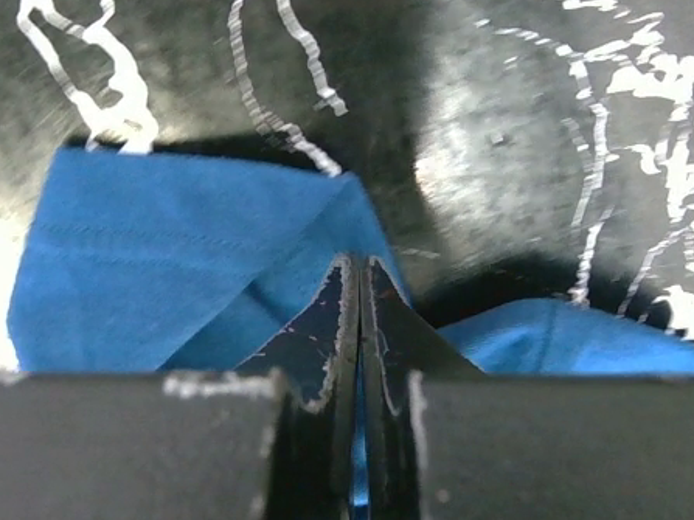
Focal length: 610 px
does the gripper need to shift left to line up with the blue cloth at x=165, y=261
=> Yes.
